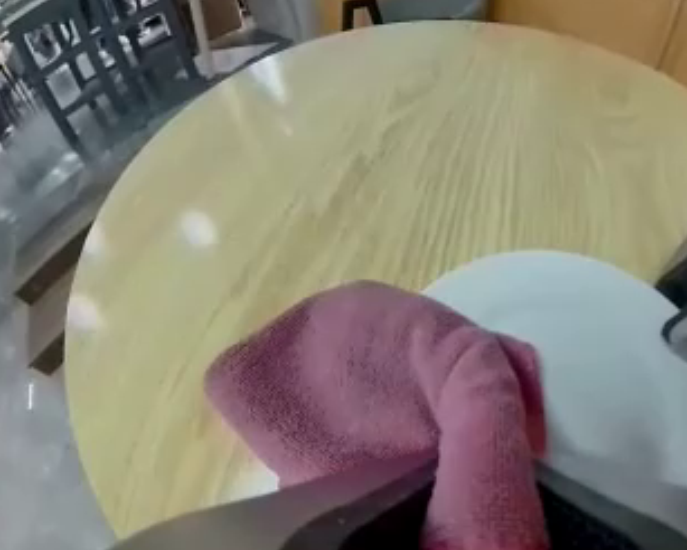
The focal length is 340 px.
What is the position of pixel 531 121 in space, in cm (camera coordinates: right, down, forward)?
(13.8, -12.4, 22.1)

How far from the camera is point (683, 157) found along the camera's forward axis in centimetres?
16.8

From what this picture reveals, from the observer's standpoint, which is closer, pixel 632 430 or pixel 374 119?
pixel 632 430

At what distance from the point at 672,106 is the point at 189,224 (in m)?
0.44

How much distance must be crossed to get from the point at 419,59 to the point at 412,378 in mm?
333

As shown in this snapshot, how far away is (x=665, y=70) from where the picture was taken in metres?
0.46

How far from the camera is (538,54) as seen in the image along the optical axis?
29.4 cm

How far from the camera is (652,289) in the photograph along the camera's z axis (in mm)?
113

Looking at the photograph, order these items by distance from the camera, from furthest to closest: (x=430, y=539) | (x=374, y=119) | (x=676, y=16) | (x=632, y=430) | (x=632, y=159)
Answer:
1. (x=676, y=16)
2. (x=374, y=119)
3. (x=632, y=159)
4. (x=632, y=430)
5. (x=430, y=539)

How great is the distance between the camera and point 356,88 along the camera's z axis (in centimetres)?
29.4

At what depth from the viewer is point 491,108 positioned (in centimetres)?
24.0

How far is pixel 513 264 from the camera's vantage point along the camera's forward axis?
0.14 metres

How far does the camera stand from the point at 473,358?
0.10m

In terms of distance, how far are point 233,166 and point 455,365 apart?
0.22 metres

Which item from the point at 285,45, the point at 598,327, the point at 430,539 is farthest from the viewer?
the point at 285,45

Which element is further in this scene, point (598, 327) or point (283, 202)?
point (283, 202)

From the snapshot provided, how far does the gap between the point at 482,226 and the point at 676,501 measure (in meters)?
0.16

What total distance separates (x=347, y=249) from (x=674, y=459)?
0.19 metres

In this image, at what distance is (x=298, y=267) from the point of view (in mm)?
190

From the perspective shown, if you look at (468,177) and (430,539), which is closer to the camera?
(430,539)

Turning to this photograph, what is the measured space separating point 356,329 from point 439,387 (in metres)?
0.04

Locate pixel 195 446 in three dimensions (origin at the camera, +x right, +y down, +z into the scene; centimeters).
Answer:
(-7.1, 7.5, 15.0)

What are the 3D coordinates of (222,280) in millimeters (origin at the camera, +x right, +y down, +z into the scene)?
(-68, 3, 198)
